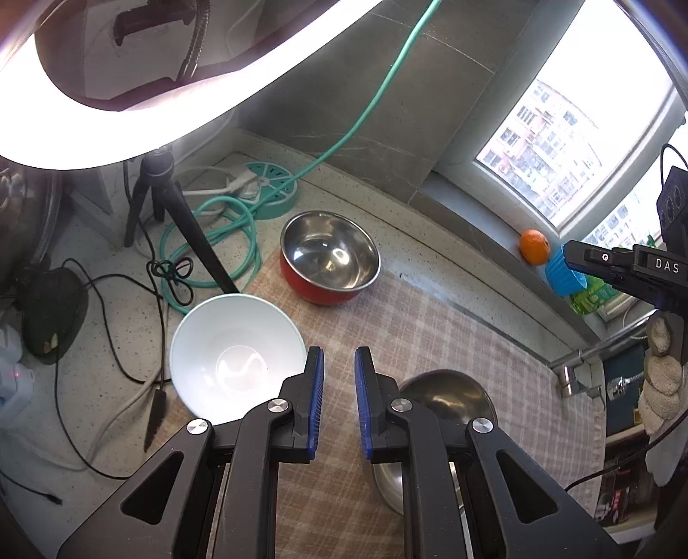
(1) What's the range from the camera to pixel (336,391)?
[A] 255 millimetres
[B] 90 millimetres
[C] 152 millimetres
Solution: [A]
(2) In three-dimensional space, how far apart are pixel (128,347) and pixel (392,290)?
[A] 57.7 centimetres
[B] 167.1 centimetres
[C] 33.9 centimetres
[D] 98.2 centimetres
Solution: [C]
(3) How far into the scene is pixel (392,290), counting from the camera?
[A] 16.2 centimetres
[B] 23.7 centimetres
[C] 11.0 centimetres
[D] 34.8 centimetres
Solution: [D]
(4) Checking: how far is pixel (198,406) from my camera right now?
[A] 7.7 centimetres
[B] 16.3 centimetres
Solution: [B]
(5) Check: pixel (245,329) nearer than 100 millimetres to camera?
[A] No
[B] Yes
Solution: [A]
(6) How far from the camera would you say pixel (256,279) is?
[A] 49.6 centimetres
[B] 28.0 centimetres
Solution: [B]
